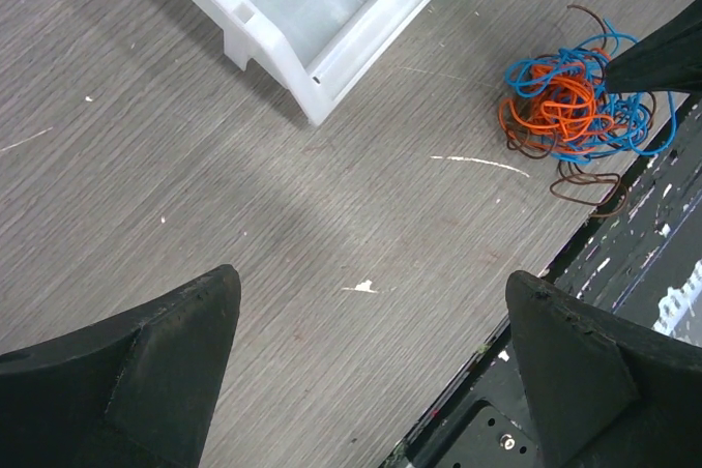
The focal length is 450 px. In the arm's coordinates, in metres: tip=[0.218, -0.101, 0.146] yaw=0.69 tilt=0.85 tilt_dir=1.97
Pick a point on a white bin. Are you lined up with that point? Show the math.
White bin: pixel (310, 22)
Where the gripper would land if it went straight down: (308, 237)
Offset right in the picture ≈ 0.001 m
Offset up in the picture ≈ 0.129 m
Picture right, in the arm's axes = (cos(yaw), sin(yaw)) = (cos(0.69), sin(0.69)) = (0.771, 0.637)
Picture up, in the arm's axes = (-sin(yaw), cos(yaw)) = (-0.637, 0.771)
Move = offset right × picture right + offset up × picture up = 0.001 × (0.771, 0.637) + 0.129 × (-0.637, 0.771) = (-0.081, 0.100) m
Target = tip + move = (0.218, -0.101) + (-0.081, 0.100) = (0.137, -0.001) m
Distance to move = √((-0.081)² + 0.100²) = 0.129 m
Lined up (within 0.02 m)? 0.129 ≥ 0.02, so no
